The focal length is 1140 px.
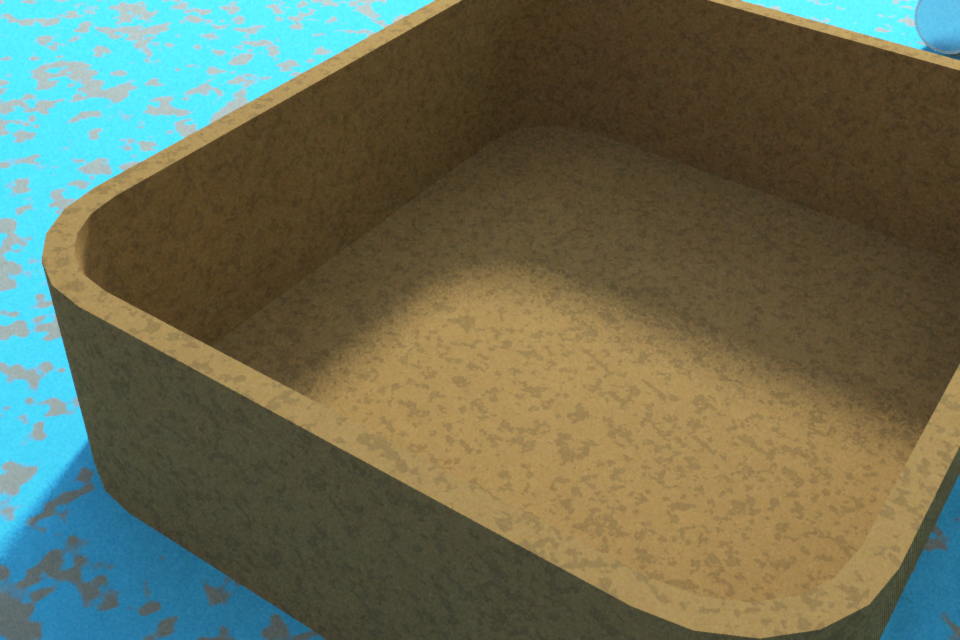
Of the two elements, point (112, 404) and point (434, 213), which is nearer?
point (112, 404)

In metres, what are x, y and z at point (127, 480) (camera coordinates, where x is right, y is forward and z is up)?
(-0.089, 0.287, -0.040)

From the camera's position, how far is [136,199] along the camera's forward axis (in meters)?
0.295

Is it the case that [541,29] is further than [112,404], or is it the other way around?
[541,29]

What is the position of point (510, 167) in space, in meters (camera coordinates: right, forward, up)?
(0.012, 0.431, 0.058)

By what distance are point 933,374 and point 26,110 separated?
35.5 centimetres

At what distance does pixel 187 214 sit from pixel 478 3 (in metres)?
0.142

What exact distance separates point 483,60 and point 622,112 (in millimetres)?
61

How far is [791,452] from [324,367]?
0.449ft

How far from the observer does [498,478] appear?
0.306 metres

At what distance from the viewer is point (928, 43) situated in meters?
0.528

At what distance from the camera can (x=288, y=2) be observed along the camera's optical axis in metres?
0.548

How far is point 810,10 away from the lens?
1.835ft

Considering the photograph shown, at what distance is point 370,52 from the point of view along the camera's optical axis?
0.357m

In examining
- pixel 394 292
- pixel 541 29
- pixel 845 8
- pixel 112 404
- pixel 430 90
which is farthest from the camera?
pixel 845 8

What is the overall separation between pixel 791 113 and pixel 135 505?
25.5 cm

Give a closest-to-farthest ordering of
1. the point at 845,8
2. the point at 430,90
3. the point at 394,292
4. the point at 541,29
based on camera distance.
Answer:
the point at 394,292
the point at 430,90
the point at 541,29
the point at 845,8

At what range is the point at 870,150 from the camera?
15.34 inches

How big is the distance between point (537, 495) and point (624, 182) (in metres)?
0.162

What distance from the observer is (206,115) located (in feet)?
1.511

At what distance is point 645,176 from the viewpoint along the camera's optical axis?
42.8 cm

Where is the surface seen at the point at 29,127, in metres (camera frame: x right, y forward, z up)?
(-0.178, 0.449, 0.076)
